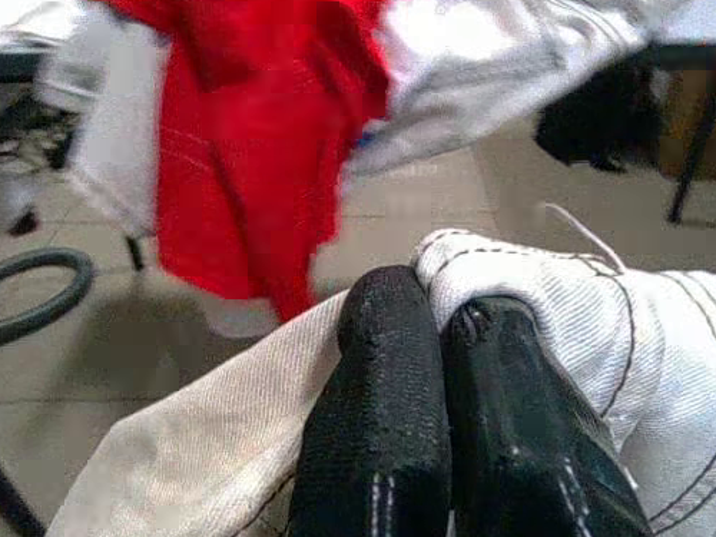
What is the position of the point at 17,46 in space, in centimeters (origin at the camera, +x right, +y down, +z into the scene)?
(-21.9, -14.4, 38.4)

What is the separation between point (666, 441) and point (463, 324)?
59 mm

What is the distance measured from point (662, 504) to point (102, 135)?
0.383 m

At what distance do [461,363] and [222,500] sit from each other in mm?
44

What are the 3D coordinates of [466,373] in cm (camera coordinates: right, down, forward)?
(1.3, 1.3, 7.1)

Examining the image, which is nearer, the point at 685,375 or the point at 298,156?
the point at 685,375

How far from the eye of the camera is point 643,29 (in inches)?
14.19

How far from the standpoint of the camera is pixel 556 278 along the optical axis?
0.307ft

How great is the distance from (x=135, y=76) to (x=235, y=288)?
5.96 inches

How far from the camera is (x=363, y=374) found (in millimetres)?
67

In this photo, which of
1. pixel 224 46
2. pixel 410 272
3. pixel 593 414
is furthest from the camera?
pixel 224 46

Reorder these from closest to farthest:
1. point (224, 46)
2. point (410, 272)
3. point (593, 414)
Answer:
point (593, 414) → point (410, 272) → point (224, 46)

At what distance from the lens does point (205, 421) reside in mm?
113

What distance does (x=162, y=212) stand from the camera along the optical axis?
401mm

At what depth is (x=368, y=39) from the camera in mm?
332

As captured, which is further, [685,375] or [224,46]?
[224,46]

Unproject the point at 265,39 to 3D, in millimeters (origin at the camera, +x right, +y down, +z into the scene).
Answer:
(-54, -136, 345)

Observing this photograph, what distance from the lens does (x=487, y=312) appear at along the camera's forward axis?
77 mm

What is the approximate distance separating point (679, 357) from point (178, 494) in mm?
94

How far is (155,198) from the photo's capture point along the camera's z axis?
39.7cm

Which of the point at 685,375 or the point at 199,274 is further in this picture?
the point at 199,274

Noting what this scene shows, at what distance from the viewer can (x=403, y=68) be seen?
1.132ft

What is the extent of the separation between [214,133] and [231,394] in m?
0.283
